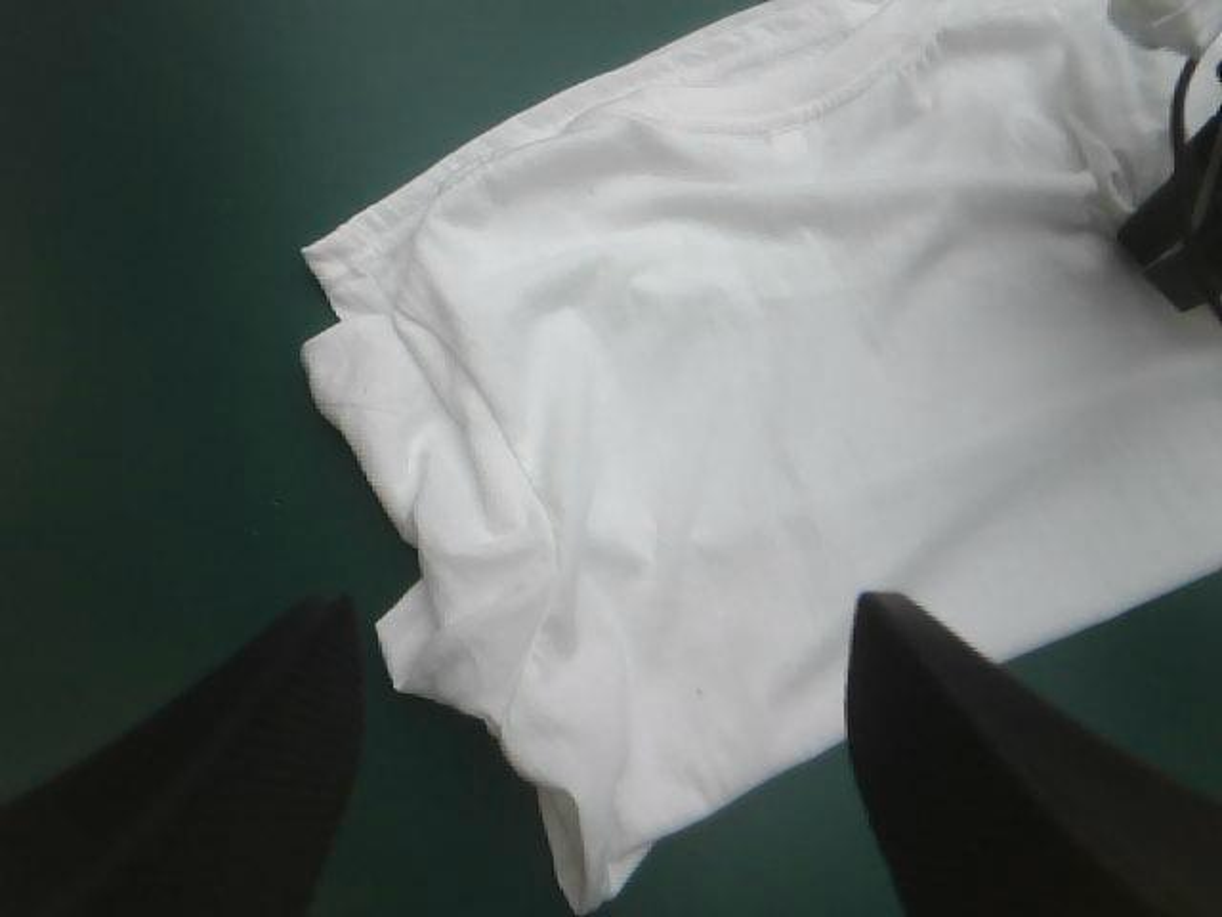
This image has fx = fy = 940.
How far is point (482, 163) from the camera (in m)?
0.406
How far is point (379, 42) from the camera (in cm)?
42.2
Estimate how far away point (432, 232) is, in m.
0.391
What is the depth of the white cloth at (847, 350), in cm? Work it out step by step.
Actual size ≈ 37.1 cm
Edge pixels: (408, 592), (1160, 180)
Size in pixels = √((1160 − 408)² + (592 − 180)²) = 857 px
Depth = focal length × actual size ÷ size in pixels = 940 × 37.1 ÷ 857 = 40.7 cm
